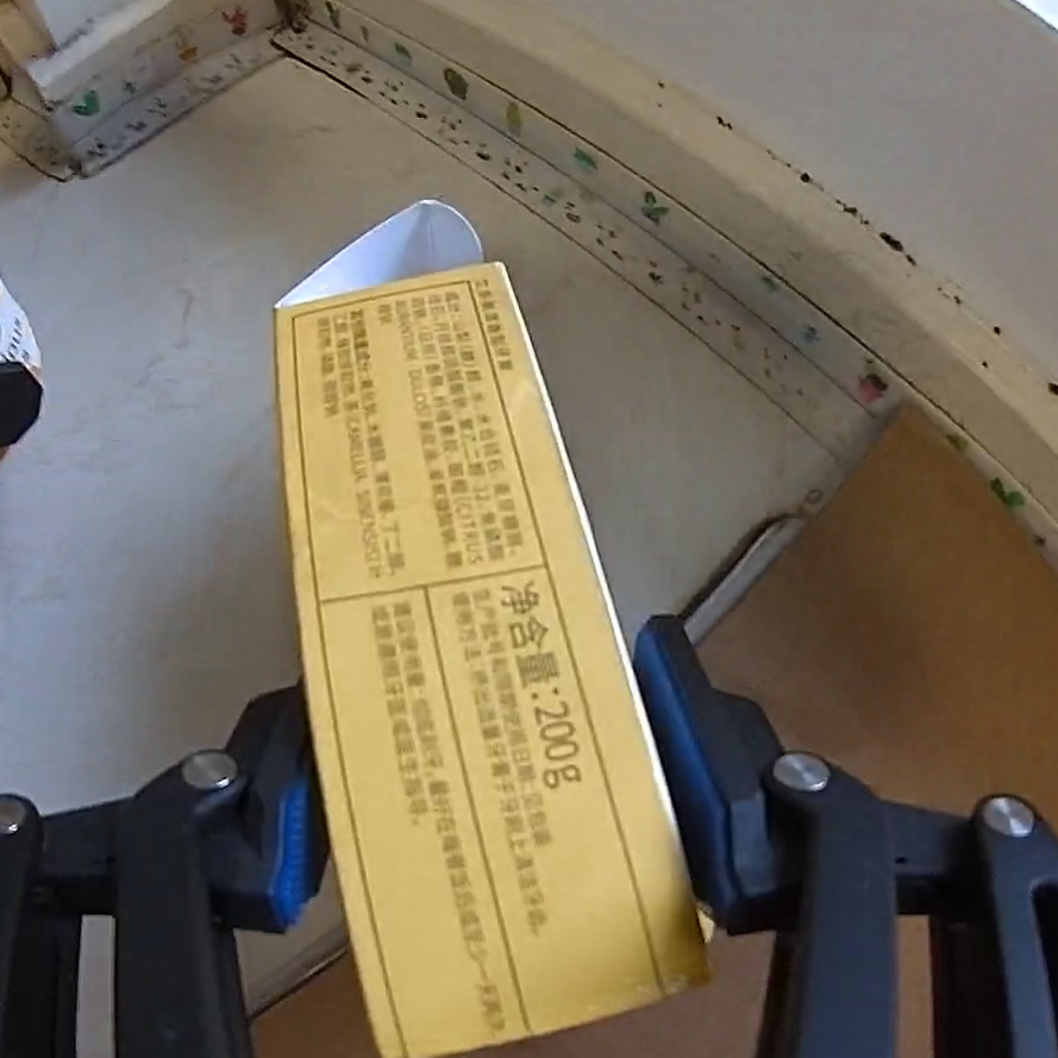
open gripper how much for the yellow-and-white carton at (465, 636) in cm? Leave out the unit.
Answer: 3.9
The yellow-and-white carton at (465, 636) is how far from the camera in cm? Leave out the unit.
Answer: 8.6
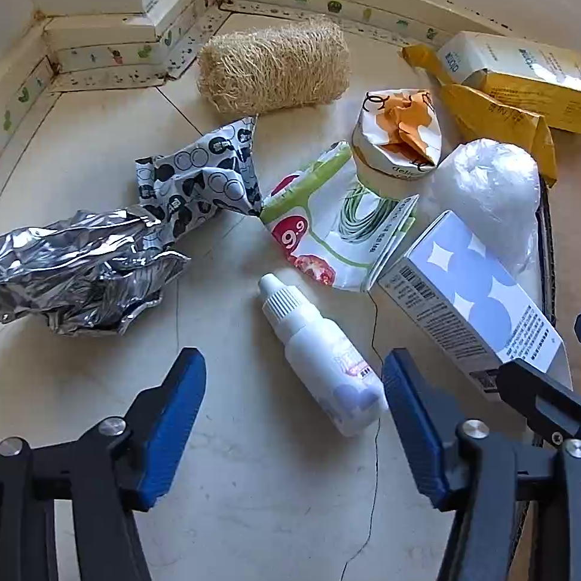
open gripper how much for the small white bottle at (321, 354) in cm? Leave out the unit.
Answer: 2.5
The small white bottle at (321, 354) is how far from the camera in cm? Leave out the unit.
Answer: 13.4
